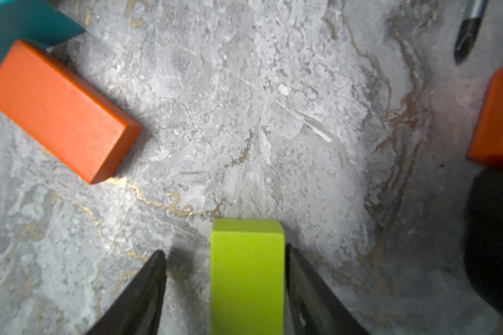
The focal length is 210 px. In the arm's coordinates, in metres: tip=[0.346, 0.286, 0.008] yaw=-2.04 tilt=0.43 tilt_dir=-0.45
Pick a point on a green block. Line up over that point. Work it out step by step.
Green block: pixel (247, 242)
Spot straight below the gripper: (227, 262)
Gap right in the image ≈ 0.008 m
Gap up in the image ≈ 0.016 m
Image right, in the arm's axes = (cos(yaw), sin(yaw)) = (cos(-2.04), sin(-2.04)) = (-0.452, -0.892)
Image up, in the arm's axes = (-sin(yaw), cos(yaw)) = (0.892, -0.452)
Move = gap right × image right + gap up × image up = 0.008 × (-0.452, -0.892) + 0.016 × (0.892, -0.452) = (0.011, -0.014) m
New position = tip + move = (0.346, 0.286) + (0.011, -0.014) = (0.357, 0.272) m
Distance to move = √(0.011² + (-0.014)²) = 0.018 m
Lined up before the move (within 0.02 m)? 0.018 < 0.02, so yes
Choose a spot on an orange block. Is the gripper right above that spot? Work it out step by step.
Orange block: pixel (37, 92)
Spot straight below the gripper: (227, 262)
Gap right in the image ≈ -0.078 m
Gap up in the image ≈ 0.069 m
Image right, in the arm's axes = (cos(yaw), sin(yaw)) = (cos(-2.04), sin(-2.04)) = (-0.452, -0.892)
Image up, in the arm's axes = (-sin(yaw), cos(yaw)) = (0.892, -0.452)
Move = gap right × image right + gap up × image up = -0.078 × (-0.452, -0.892) + 0.069 × (0.892, -0.452) = (0.097, 0.038) m
New position = tip + move = (0.346, 0.286) + (0.097, 0.038) = (0.443, 0.324) m
Distance to move = √(0.097² + 0.038²) = 0.104 m
Lined up (within 0.02 m)? 0.104 ≥ 0.02, so no
